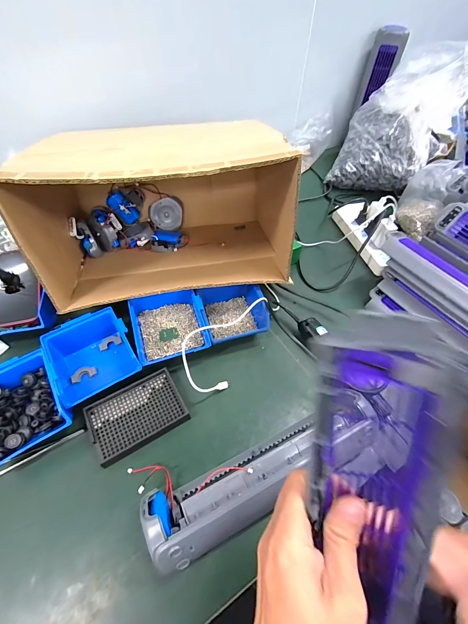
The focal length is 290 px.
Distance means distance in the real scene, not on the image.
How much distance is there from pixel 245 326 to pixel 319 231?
399 millimetres

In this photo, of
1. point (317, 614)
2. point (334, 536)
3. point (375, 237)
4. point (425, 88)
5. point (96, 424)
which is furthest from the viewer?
point (425, 88)

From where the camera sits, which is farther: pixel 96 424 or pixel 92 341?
pixel 92 341

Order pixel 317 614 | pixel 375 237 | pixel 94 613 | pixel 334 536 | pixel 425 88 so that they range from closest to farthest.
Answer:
pixel 317 614 < pixel 334 536 < pixel 94 613 < pixel 375 237 < pixel 425 88

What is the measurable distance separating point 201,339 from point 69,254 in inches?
12.59

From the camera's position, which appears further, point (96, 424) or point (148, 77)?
point (148, 77)

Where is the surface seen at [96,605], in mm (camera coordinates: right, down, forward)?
(-156, 331, 325)

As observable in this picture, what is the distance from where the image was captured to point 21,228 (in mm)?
405

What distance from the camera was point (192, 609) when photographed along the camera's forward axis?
1.049ft

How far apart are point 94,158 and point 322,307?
1.544 feet

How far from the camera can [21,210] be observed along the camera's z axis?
40.9cm

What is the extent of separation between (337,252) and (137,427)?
570 millimetres

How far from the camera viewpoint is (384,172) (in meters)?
0.778

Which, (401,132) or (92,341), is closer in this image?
(92,341)

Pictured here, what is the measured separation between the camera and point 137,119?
85.6 cm

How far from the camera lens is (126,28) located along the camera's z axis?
0.727 m

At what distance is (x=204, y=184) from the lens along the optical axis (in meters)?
0.671

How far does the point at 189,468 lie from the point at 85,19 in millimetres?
1033

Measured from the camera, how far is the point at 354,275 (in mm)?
640

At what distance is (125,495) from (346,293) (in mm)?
527

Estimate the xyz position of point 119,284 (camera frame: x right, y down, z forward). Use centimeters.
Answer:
(-21.8, -5.3, 54.9)

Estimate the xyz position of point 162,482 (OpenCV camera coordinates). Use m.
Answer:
(-0.098, 0.233, 0.394)

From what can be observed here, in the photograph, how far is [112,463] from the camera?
0.402 meters
